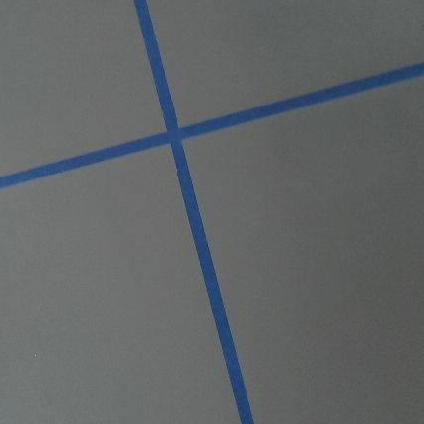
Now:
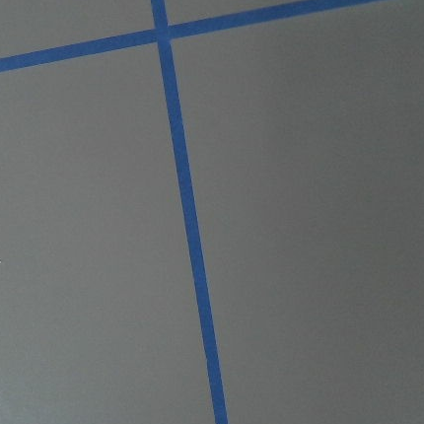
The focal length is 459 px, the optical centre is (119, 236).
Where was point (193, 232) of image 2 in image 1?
[221, 314]
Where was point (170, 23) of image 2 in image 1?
[180, 126]
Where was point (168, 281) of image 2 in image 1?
[200, 365]
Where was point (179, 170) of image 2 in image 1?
[201, 255]
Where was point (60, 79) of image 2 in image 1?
[84, 182]
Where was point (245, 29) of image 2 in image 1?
[248, 124]
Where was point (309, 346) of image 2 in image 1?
[351, 423]
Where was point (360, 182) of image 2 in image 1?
[378, 255]
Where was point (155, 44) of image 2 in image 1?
[168, 145]
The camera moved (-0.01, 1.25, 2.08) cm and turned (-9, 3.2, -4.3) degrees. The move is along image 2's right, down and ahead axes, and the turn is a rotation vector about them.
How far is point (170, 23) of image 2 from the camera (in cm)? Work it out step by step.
Same point in image 1: (180, 126)
Lens distortion: small
With the camera's turn undone = (180, 126) rotated by (9, -3.2, 4.3) degrees = (168, 51)
Parallax in y = 51 - 23 = 28 px
Pixels from centre = 51 - 236 = -185 px
Depth = (focal length * move down - pixels from centre * move ahead) / parallax = (459 * 1.25 - (-185) * 2.08) / 28 = (573.75 - (-384.8)) / 28 = 958.55 / 28 = 34.2 cm
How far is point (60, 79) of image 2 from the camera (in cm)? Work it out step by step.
Same point in image 1: (84, 182)
Lens distortion: small
With the camera's turn undone = (84, 182) rotated by (9, -3.2, 4.3) degrees = (64, 103)
Parallax in y = 103 - 79 = 24 px
Pixels from centre = 103 - 236 = -133 px
Depth = (focal length * move down - pixels from centre * move ahead) / parallax = (459 * 1.25 - (-133) * 2.08) / 24 = (573.75 - (-276.64)) / 24 = 850.39 / 24 = 35.4 cm
